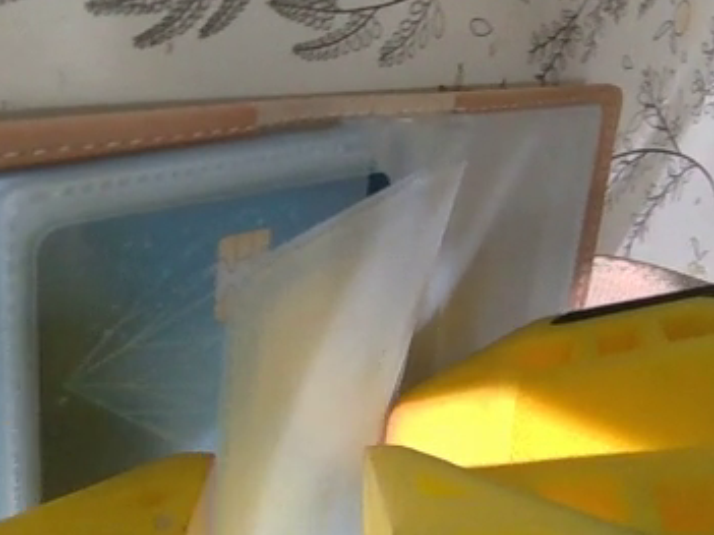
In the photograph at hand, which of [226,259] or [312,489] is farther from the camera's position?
[312,489]

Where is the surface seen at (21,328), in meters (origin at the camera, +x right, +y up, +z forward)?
(-0.034, -0.006, 0.078)

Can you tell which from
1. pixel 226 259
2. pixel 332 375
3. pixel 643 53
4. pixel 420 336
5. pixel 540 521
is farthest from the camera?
pixel 643 53

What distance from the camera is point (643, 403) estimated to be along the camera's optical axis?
130 millimetres

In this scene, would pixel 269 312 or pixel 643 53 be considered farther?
pixel 643 53

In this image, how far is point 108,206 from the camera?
0.082m

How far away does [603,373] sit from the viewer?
12.9 cm

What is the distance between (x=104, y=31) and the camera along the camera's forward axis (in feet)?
0.281

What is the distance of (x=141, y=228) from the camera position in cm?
8.6

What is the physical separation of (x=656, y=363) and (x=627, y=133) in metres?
0.085

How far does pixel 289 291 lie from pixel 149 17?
4.0cm

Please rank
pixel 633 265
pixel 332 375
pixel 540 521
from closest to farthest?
pixel 540 521 → pixel 332 375 → pixel 633 265

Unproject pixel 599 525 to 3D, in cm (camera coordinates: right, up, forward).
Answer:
(2.2, -2.3, 7.6)

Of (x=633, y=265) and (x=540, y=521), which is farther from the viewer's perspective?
(x=633, y=265)

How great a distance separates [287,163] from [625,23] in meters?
0.111

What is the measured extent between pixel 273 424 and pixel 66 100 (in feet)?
0.171

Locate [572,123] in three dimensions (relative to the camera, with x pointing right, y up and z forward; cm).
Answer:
(4.2, 2.9, 16.0)

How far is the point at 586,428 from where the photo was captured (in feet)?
0.432

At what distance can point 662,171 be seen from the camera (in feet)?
0.714

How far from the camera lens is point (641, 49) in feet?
0.617

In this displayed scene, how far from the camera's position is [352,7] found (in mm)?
114

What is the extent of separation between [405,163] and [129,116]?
47 mm
